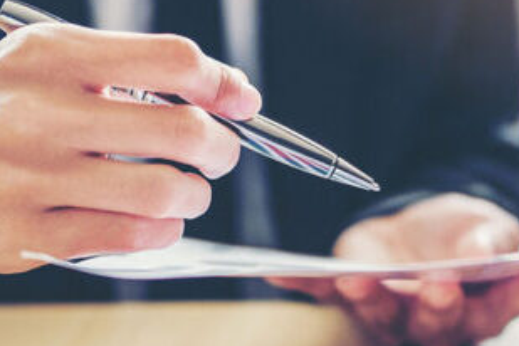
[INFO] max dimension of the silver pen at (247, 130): 0.144 m
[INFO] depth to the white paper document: 0.449 m
